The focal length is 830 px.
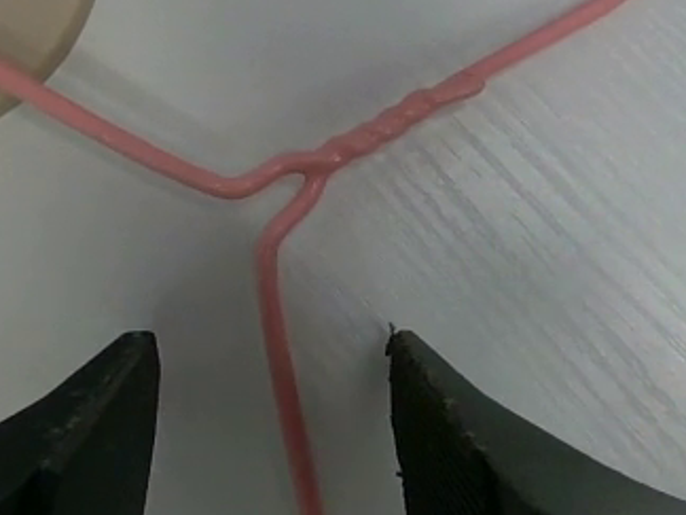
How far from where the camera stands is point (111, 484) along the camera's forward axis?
0.109 metres

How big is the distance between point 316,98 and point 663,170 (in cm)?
6.4

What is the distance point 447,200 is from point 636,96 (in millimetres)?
39

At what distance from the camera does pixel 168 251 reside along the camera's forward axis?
0.152 metres

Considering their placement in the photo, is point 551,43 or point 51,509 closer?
point 51,509

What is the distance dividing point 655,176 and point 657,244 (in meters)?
0.012

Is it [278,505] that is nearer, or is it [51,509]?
[51,509]

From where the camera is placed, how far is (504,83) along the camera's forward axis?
0.155 meters

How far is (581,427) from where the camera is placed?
0.154 m

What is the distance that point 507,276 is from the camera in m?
0.154

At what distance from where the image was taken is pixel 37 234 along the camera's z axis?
0.496 ft

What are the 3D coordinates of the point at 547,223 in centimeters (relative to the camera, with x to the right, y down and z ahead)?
(3.7, -0.6, 15.5)

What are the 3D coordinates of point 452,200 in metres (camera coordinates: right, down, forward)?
(0.020, -0.011, 0.154)

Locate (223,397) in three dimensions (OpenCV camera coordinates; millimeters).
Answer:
(-22, 26, 152)

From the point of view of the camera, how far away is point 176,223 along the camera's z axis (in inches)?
5.99

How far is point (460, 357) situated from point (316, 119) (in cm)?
5.1

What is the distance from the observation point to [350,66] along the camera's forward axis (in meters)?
0.154

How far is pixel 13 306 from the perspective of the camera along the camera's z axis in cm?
15.1

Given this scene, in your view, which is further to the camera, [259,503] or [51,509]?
[259,503]

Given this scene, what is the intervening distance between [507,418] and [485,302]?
5.1 cm

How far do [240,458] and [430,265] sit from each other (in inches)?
1.96
